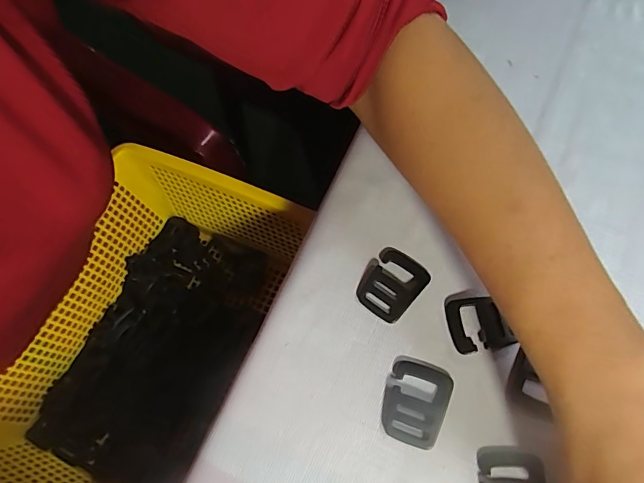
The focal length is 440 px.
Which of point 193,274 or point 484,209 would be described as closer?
point 484,209

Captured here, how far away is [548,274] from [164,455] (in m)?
0.368

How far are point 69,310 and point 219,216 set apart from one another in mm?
160

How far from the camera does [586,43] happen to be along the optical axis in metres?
0.336

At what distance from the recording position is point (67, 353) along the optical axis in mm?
434

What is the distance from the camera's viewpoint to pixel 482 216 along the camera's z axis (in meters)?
0.205

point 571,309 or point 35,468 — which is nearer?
point 571,309

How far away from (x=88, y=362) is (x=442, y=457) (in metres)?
0.350

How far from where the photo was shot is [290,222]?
15.08 inches

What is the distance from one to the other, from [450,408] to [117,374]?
1.058ft

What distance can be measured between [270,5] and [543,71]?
0.234m

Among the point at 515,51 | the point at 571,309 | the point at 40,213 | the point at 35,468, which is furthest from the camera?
the point at 35,468

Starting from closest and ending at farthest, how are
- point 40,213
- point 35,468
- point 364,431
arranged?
point 40,213 < point 364,431 < point 35,468

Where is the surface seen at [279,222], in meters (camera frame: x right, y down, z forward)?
(-0.038, -0.017, 0.395)

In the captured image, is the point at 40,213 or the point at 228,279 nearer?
the point at 40,213

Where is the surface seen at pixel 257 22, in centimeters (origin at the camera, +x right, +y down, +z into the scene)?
(-3.1, -10.6, 21.3)

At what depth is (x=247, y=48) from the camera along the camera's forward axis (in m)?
0.227

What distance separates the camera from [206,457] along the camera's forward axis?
0.245 metres

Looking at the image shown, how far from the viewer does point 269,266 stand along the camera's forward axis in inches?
18.04

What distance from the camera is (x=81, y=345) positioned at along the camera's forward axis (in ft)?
1.457

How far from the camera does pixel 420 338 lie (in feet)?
0.859

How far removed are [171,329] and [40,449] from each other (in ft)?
0.494

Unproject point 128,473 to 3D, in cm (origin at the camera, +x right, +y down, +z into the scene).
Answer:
(-17.2, 20.7, 39.9)
